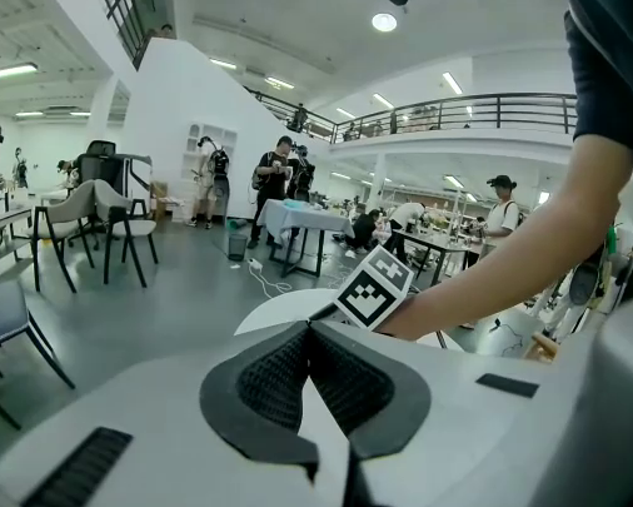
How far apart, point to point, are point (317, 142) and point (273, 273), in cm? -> ~567.6cm
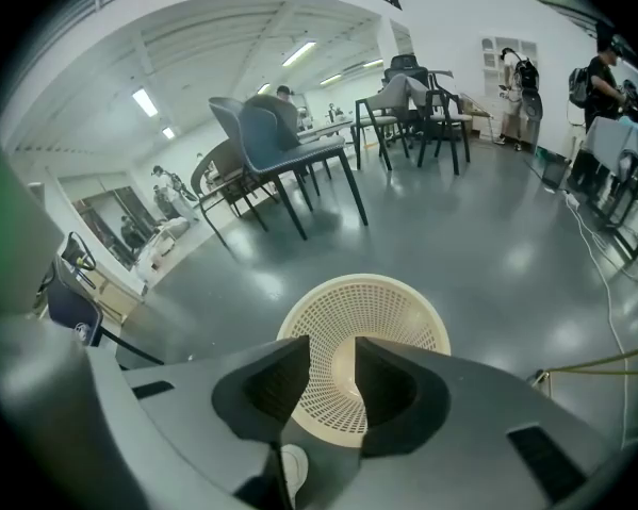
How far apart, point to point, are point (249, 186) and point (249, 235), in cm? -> ~68.5cm
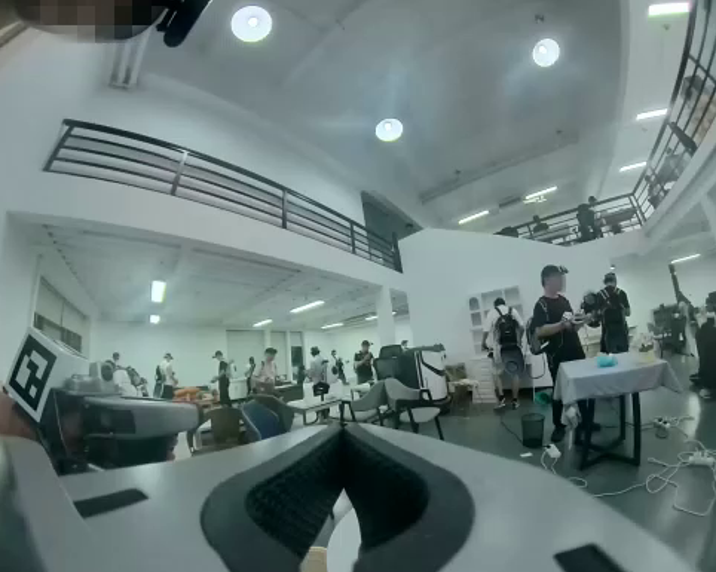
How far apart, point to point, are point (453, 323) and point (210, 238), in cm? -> ~445.6cm
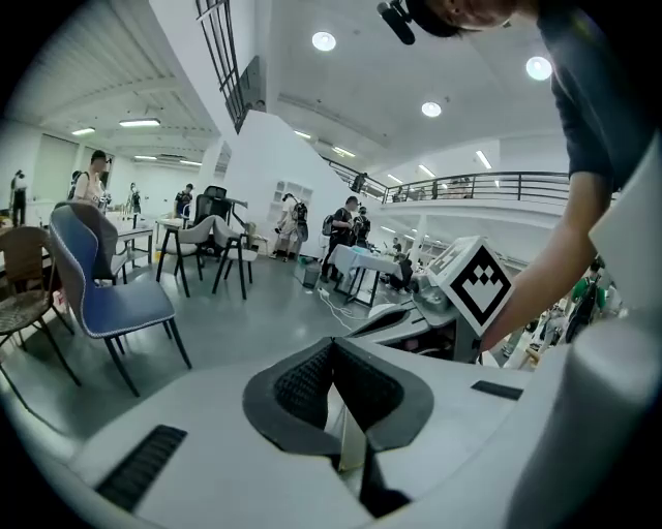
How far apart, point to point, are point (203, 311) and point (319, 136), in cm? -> ~969.2cm
